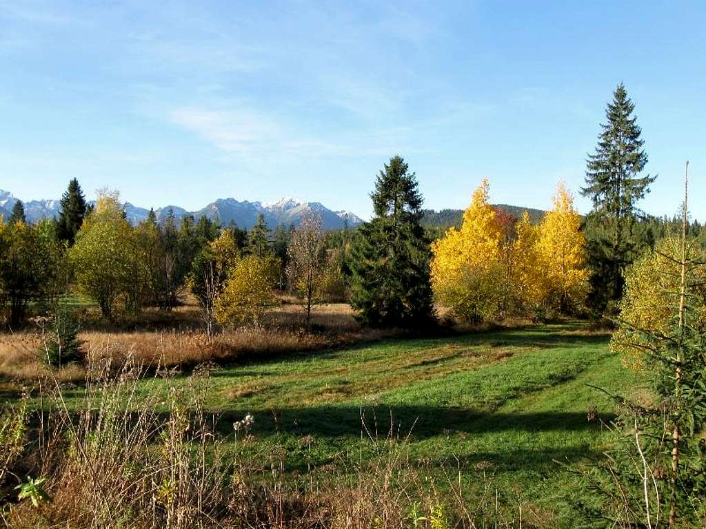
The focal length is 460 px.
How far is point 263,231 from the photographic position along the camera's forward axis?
2552 inches

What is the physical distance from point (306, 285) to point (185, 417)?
23.3 metres

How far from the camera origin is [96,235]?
27641mm

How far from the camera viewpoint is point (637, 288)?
1662cm

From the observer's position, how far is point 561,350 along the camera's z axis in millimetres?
23453

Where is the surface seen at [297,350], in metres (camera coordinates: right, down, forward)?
(-2.78, 4.30, 22.89)

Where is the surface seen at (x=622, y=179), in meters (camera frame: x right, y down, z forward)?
(19.55, -6.18, 33.19)

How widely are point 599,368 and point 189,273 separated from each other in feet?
99.9

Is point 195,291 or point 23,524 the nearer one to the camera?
point 23,524

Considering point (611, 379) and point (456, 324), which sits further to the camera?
point (456, 324)

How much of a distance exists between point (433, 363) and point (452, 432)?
30.7 ft

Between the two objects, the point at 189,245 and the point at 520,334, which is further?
the point at 189,245

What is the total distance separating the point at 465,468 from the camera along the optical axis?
9477 millimetres

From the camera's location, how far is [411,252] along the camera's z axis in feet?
98.1

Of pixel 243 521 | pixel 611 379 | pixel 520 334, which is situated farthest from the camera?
pixel 520 334

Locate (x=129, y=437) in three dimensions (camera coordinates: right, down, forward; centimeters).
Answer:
(-182, 141, 372)

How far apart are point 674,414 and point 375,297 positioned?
25.0 metres

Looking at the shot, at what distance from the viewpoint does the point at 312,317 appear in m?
31.8

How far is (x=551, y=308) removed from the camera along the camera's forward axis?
118 feet

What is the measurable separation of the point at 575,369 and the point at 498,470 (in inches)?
451

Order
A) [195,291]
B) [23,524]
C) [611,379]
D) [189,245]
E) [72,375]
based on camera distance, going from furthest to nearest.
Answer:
[189,245]
[195,291]
[611,379]
[72,375]
[23,524]

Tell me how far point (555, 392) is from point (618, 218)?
23025 millimetres

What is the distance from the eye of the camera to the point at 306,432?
10.7 meters
